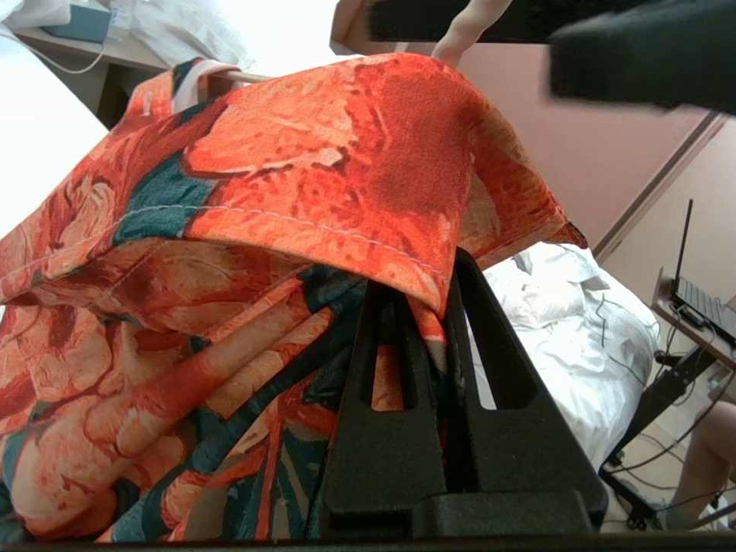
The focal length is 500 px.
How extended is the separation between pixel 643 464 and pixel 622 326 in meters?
1.07

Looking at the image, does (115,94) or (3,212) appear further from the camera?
(115,94)

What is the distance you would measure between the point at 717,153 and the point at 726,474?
7.892 feet

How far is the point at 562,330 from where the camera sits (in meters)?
1.09

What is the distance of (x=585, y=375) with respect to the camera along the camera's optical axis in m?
1.01

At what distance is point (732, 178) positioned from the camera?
3.01 meters

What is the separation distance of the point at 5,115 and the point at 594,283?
1423 millimetres

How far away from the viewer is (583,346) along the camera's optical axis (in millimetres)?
1087

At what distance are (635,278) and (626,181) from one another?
98.9 cm

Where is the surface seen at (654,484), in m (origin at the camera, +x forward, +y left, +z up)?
(1.937, -1.148, -0.839)

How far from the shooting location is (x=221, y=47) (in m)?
1.44

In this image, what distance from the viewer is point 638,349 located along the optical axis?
4.197 feet

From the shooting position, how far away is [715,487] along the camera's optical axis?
140.8 cm

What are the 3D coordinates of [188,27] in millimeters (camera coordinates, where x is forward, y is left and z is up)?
(1487, 533, 741)

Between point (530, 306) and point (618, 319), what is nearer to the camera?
point (530, 306)

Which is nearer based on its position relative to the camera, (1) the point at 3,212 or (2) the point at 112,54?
(1) the point at 3,212

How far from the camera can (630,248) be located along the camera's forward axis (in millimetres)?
3371

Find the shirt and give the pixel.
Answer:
(286, 183)
